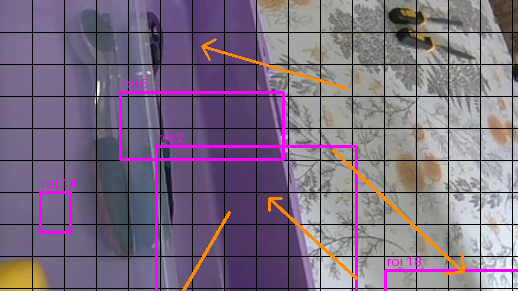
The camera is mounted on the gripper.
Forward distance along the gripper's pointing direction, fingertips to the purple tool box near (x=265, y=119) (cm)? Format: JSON {"answer_cm": 19.6}
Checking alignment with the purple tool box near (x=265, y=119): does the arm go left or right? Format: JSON {"answer": "left"}
